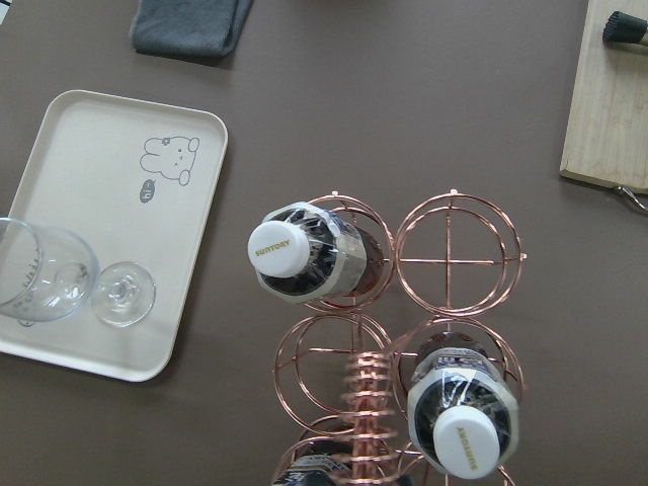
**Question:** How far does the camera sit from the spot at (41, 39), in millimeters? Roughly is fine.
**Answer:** The distance between the camera and the spot at (41, 39) comes out to 598 millimetres.

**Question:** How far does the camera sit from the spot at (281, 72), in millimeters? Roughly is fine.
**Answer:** The distance between the camera and the spot at (281, 72) comes out to 575 millimetres.

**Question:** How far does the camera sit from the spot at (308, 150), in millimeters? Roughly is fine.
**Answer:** The distance between the camera and the spot at (308, 150) comes out to 553 millimetres.

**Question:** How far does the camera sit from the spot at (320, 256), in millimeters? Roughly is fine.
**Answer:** The distance between the camera and the spot at (320, 256) comes out to 272 millimetres.

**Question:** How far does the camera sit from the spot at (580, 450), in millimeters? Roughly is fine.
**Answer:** The distance between the camera and the spot at (580, 450) comes out to 474 millimetres.

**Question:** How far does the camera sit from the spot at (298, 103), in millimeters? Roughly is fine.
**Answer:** The distance between the camera and the spot at (298, 103) comes out to 566 millimetres.

